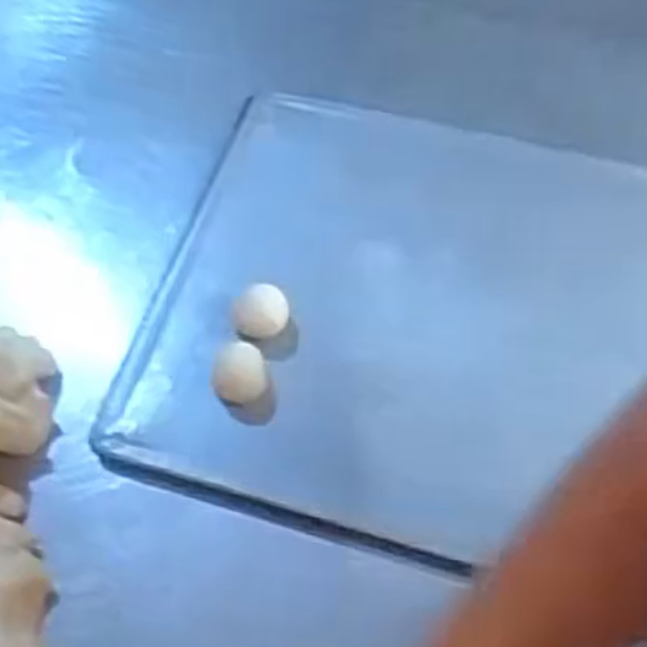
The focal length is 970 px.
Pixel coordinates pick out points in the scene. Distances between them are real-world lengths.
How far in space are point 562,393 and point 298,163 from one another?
10.35 inches

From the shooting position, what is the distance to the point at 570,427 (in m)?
0.74

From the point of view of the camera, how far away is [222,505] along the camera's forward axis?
59.1 centimetres

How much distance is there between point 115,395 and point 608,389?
36.8 cm

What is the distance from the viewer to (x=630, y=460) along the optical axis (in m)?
0.40

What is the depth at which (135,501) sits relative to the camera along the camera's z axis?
23.41 inches

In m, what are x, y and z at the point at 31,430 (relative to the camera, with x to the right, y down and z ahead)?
(-0.185, 0.068, 0.604)

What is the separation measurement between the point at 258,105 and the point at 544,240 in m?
0.23

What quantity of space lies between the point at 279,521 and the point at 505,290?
264 mm

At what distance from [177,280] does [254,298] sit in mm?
64

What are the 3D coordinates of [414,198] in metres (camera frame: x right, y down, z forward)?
(0.067, -0.093, 0.724)

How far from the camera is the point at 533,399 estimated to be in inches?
29.21

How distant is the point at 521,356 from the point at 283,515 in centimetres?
25.0

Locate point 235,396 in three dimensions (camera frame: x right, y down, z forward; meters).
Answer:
(-0.056, 0.046, 0.610)

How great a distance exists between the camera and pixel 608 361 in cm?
74.1

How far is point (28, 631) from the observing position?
53.4 centimetres

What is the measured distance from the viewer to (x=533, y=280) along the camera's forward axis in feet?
2.41

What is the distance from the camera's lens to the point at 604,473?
15.95 inches
